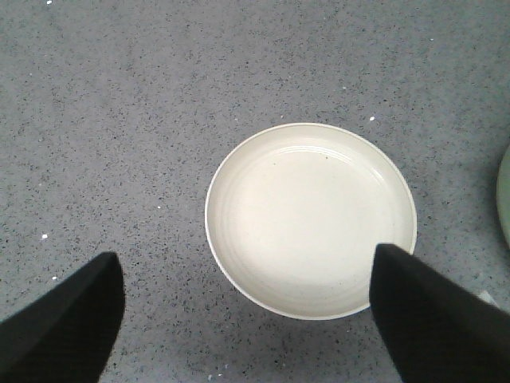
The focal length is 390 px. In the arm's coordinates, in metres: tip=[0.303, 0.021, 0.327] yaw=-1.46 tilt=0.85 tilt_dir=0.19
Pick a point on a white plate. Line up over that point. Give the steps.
White plate: pixel (310, 219)
Where the gripper would land: (264, 339)
Gap right in the image ≈ 0.047 m
Gap up in the image ≈ 0.105 m
Image right, in the arm's axes = (cos(yaw), sin(yaw)) = (cos(-1.46), sin(-1.46)) = (0.111, -0.994)
Image up, in the arm's axes = (-sin(yaw), cos(yaw)) = (0.994, 0.111)
Move = gap right * image right + gap up * image up = 0.047 * (0.111, -0.994) + 0.105 * (0.994, 0.111) = (0.110, -0.035) m
Goal = tip + move = (0.303, 0.021) + (0.110, -0.035) = (0.413, -0.014) m
Length of the move = sqrt(0.110^2 + (-0.035)^2) = 0.115 m
Already lined up (within 0.02 m)? 0.115 >= 0.02, so no
